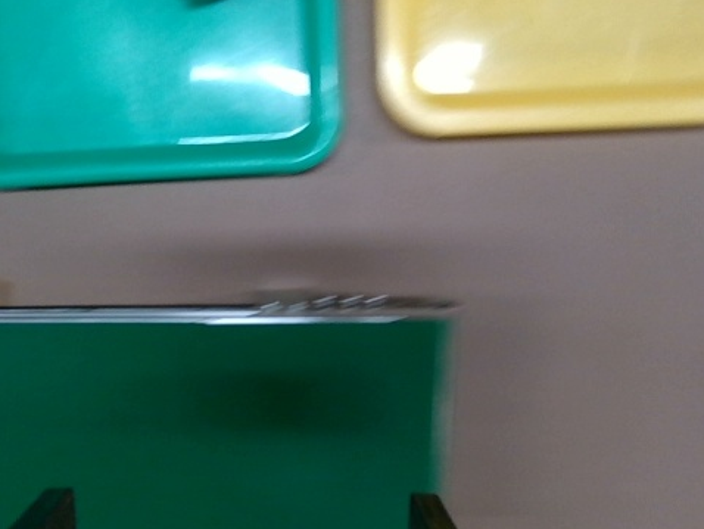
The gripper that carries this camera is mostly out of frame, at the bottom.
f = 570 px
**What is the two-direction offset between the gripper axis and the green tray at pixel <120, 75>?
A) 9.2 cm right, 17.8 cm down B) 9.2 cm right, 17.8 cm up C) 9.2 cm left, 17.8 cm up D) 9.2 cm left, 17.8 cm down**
C

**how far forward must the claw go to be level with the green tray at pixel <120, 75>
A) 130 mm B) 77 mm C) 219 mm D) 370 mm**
C

